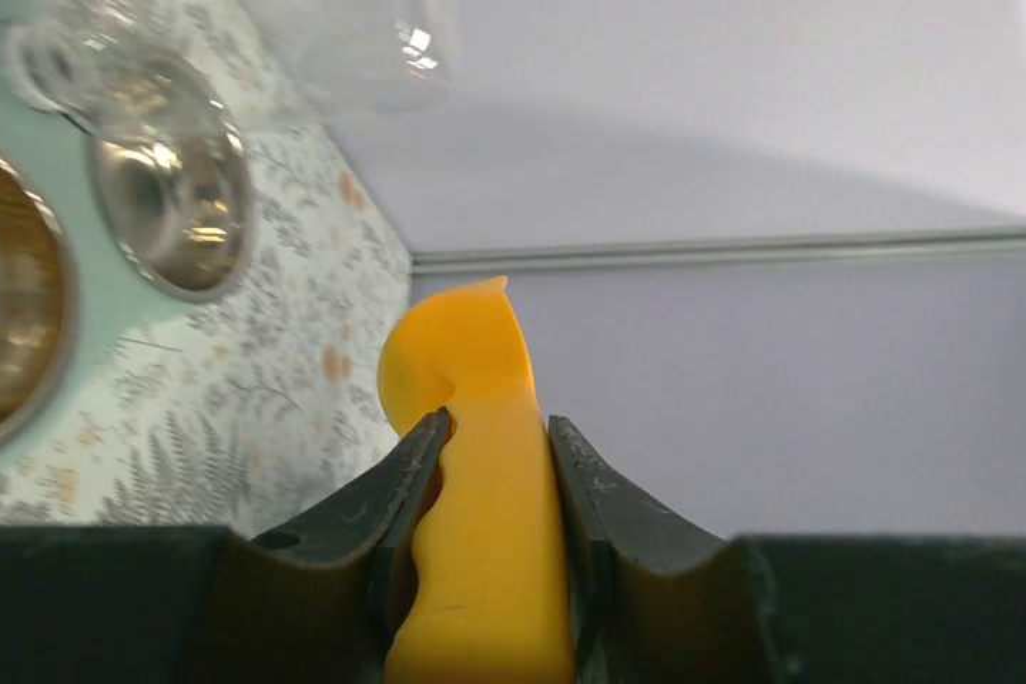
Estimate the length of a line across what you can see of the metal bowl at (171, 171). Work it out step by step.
Physical span ≈ 12.7 cm
Opposite edges: (135, 62), (214, 298)
Span in the image = √((214 - 135)² + (298 - 62)²) = 249 px
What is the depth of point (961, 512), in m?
0.76
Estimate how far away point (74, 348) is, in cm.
25.9
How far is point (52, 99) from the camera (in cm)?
24.9
